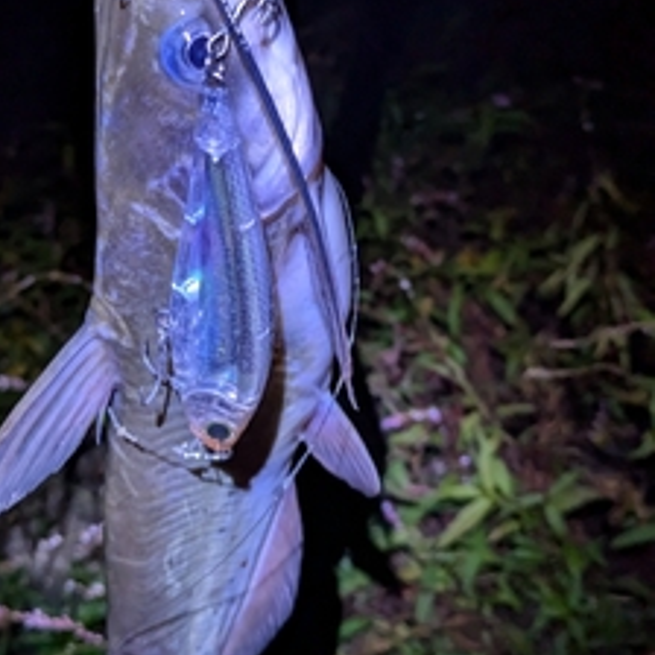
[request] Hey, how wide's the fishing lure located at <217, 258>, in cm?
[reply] Approximately 2.4cm.
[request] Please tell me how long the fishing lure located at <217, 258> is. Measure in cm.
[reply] Approximately 12.5cm.
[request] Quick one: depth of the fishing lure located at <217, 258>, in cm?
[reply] Approximately 39.5cm.
